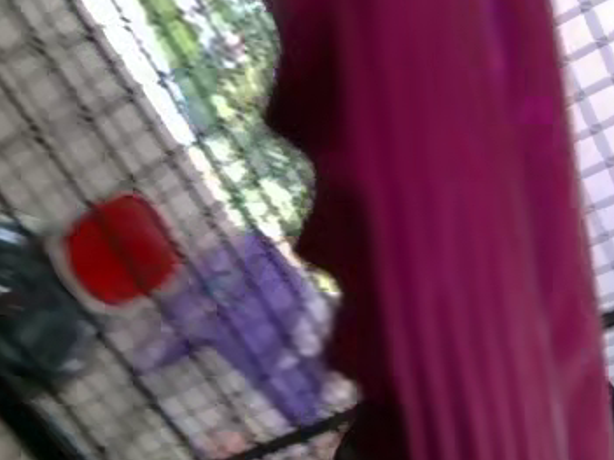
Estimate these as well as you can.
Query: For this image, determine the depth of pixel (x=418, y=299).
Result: 4.7 cm
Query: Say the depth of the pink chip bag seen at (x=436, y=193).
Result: 4.5 cm
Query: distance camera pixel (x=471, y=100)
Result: 4.5 cm
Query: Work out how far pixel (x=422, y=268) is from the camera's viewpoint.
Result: 4.6 cm
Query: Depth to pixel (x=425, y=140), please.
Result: 4.4 cm
